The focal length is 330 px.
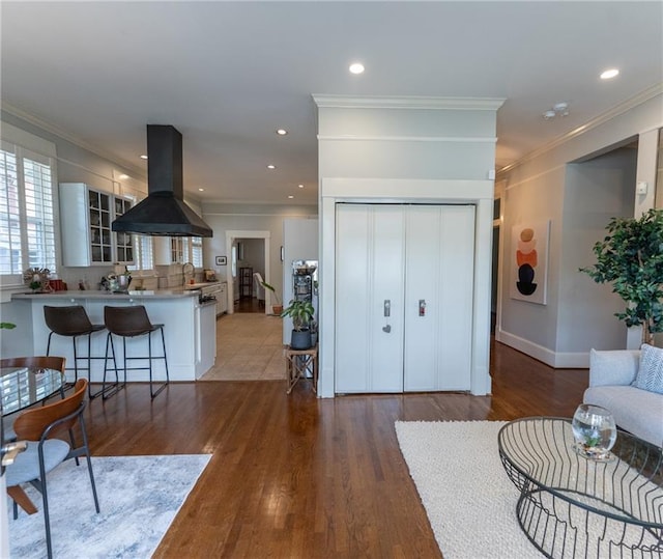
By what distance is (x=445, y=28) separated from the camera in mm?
2312

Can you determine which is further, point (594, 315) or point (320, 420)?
point (594, 315)

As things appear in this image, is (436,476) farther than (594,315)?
No

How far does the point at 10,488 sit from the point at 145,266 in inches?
198

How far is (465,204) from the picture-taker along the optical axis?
356cm

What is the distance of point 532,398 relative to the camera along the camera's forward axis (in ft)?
11.6

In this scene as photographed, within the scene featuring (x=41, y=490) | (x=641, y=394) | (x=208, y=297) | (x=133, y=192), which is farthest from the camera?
(x=133, y=192)

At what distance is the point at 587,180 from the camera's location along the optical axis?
4.33m

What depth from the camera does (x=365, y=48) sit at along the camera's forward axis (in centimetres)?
253

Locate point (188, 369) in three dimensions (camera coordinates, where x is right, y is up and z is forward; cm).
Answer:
(-178, -112, 404)

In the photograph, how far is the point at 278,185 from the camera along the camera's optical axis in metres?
7.27

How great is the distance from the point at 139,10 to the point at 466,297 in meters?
3.71

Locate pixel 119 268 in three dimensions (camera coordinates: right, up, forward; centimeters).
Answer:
(-347, 19, 533)

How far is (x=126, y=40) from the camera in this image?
2.46 metres

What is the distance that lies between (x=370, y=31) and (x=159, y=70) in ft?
6.09

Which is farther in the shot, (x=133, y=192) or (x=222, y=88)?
(x=133, y=192)

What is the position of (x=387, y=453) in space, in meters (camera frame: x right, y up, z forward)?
(0.44, -1.36, 2.54)

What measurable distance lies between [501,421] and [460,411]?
0.37 metres

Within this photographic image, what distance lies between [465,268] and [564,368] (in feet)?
7.72

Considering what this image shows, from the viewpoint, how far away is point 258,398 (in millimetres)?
3543

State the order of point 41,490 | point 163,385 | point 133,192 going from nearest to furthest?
point 41,490 → point 163,385 → point 133,192

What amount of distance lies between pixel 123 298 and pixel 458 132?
4.20 metres

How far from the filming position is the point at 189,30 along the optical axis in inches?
92.4
